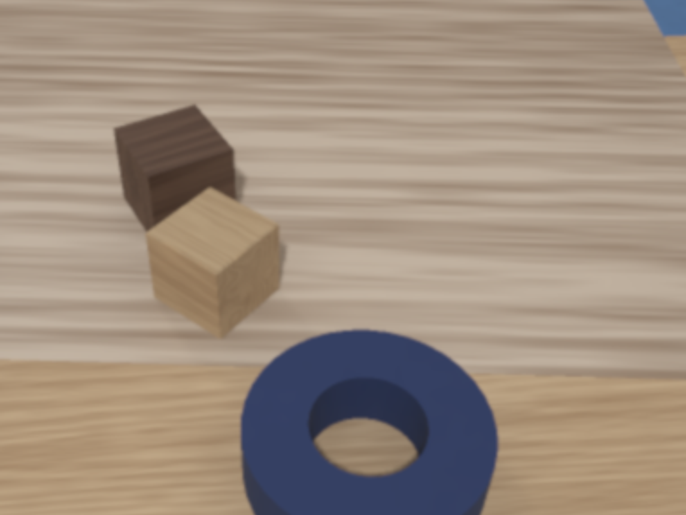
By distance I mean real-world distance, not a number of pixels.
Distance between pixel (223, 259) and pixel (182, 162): 5 cm
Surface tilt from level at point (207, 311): 90 deg
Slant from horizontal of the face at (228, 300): 90 deg
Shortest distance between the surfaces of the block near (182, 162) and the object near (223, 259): 1 cm
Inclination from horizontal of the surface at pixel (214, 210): 0 deg
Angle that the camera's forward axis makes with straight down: 47 deg
